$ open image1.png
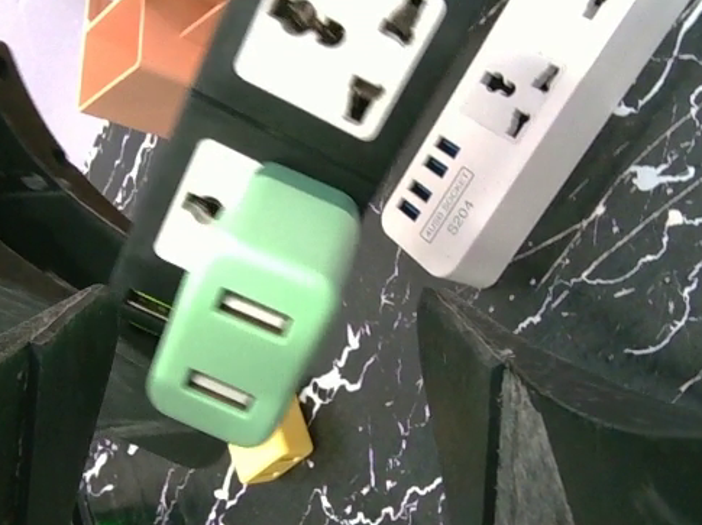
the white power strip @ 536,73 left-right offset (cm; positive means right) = +10
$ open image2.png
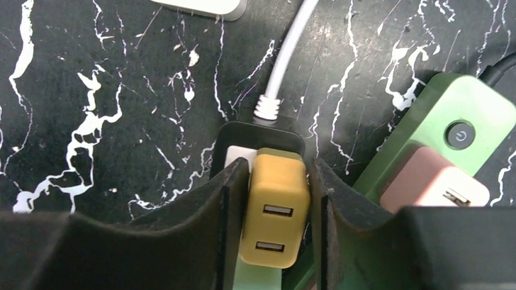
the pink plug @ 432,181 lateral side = right
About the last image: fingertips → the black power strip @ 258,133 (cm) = 2
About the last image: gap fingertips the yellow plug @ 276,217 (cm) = 3
